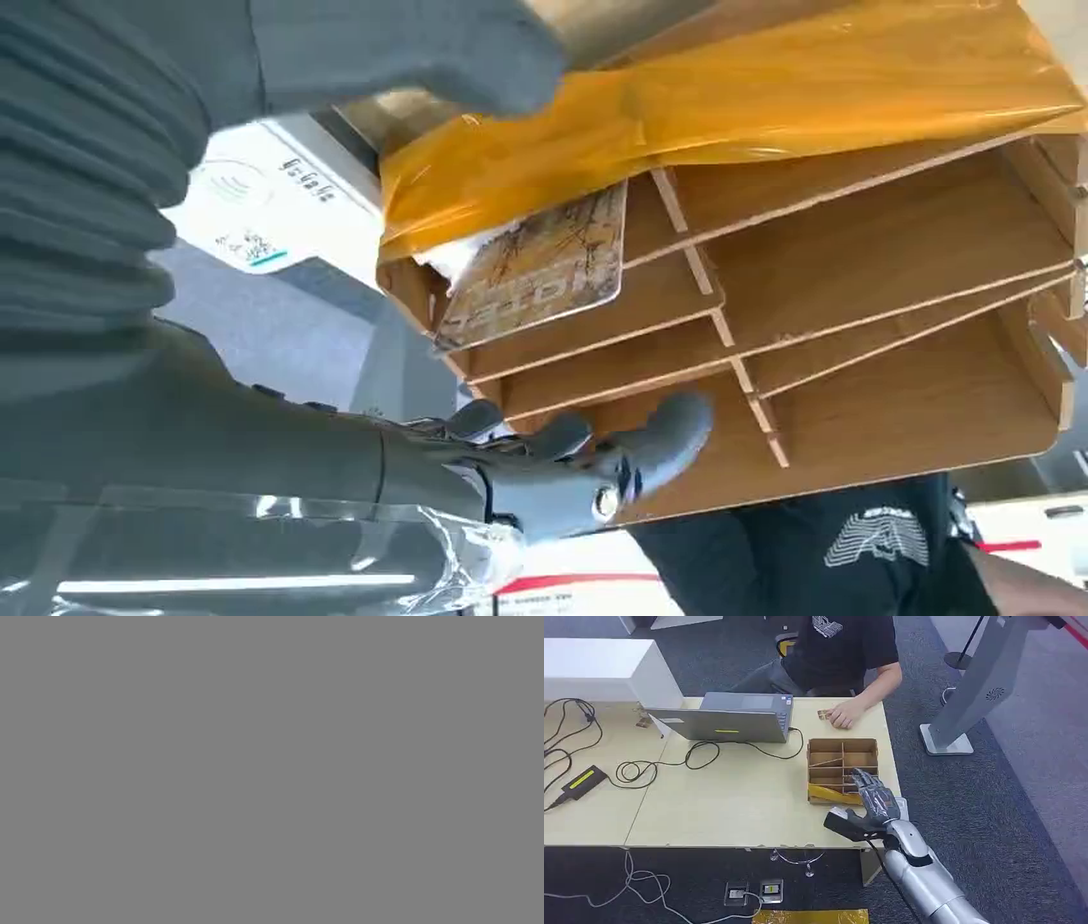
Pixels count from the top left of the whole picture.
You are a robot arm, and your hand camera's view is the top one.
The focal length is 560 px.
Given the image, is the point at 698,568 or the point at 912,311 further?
the point at 698,568

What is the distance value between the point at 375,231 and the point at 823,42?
0.17m

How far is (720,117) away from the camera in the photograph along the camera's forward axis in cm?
14.4

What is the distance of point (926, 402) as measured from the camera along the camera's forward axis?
21.8 centimetres

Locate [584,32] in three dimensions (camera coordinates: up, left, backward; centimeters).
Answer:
(9.7, -1.4, -19.2)

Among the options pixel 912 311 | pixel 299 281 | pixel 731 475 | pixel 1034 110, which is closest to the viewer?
pixel 1034 110

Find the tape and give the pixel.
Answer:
(719, 116)

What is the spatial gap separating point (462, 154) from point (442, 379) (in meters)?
1.28

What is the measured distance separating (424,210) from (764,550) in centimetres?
72.6

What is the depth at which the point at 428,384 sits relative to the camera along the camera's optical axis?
1382mm

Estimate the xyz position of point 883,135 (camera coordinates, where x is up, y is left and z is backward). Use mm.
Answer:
(44, -85, -138)

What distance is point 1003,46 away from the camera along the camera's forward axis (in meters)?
0.14

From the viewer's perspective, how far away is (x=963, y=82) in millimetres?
134

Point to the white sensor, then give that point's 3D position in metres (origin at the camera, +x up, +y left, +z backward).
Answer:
(257, 206), at (0.040, 0.110, -0.211)

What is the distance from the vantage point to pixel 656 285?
18.7cm

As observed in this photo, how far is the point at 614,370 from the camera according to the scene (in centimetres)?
21.2

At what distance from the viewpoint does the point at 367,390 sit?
139.5cm

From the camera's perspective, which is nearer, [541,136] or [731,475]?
[541,136]

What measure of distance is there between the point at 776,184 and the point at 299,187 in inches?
6.43

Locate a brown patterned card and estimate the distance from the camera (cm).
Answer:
[539,269], 15.2 cm
